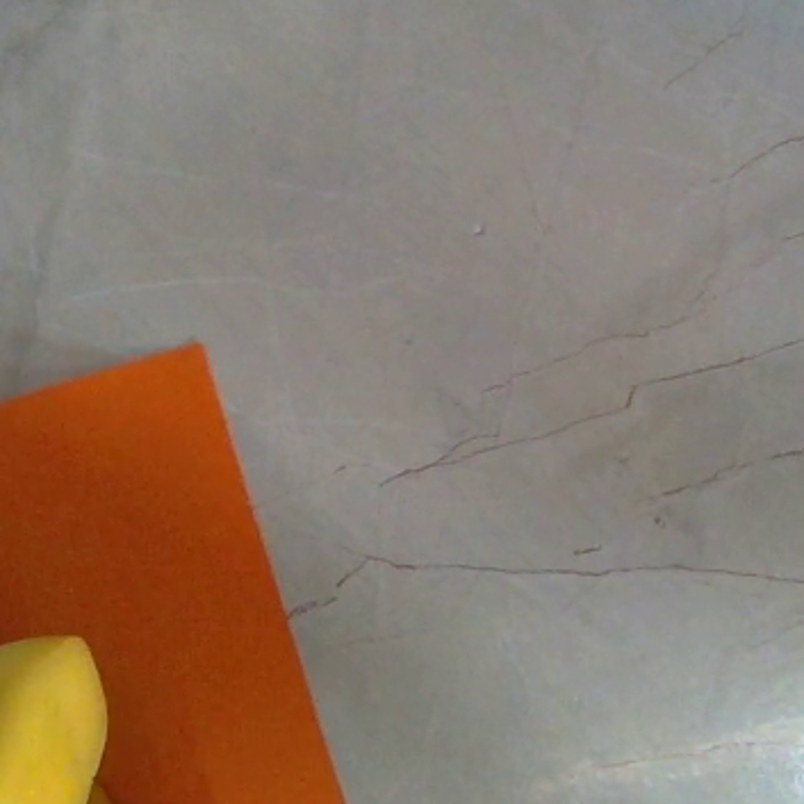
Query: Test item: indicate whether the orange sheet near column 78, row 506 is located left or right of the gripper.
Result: left
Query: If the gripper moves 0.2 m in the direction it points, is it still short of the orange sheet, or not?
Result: no
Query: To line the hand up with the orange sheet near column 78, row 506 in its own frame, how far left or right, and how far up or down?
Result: left: 0.099 m, down: 0.043 m
